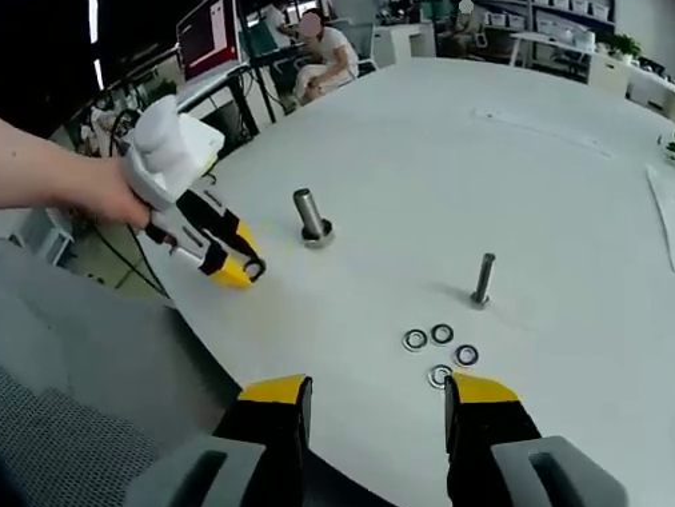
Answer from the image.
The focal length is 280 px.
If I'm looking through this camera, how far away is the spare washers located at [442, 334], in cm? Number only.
21.2
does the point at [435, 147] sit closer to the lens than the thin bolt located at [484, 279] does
No.
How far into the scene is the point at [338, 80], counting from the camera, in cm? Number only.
202.9
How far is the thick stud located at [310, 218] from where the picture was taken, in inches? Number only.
11.5
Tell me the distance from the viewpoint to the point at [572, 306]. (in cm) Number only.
18.4
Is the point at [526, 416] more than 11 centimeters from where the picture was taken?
No.
